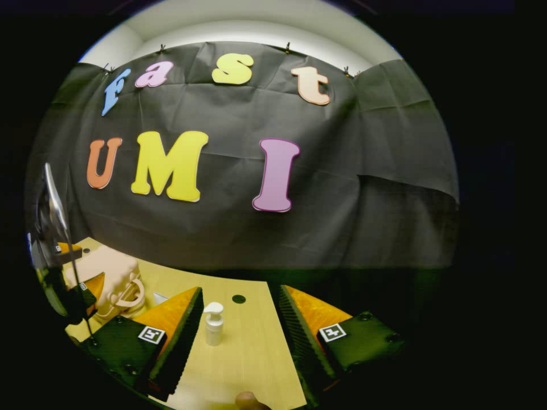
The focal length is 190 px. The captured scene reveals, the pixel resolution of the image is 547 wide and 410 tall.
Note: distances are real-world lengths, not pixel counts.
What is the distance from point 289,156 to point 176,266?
73.9cm

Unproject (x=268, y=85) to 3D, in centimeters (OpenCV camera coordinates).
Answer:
(1.2, -62.4, 70.2)

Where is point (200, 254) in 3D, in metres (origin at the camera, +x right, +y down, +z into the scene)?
(-0.307, 0.241, 0.733)

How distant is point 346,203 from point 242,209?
0.478 metres

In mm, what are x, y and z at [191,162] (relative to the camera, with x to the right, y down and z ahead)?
(-309, -199, 666)

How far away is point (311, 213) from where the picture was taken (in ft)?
2.644

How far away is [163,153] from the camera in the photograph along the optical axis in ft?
2.118

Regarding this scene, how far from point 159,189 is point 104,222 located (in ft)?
1.322

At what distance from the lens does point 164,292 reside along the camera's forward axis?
0.542m

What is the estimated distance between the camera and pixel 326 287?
2.913ft

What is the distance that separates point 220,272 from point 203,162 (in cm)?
54.4

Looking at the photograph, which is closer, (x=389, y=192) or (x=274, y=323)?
(x=274, y=323)

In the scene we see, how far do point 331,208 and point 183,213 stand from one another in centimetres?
63.6

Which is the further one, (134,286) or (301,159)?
(301,159)

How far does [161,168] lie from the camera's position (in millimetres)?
648

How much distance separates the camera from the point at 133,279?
0.440 metres

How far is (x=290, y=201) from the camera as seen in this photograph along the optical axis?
76.6 cm

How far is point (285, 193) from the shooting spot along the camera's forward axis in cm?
74.5

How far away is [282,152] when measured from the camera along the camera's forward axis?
0.725m

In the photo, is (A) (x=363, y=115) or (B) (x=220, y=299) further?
(A) (x=363, y=115)

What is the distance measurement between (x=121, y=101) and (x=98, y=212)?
0.688 metres
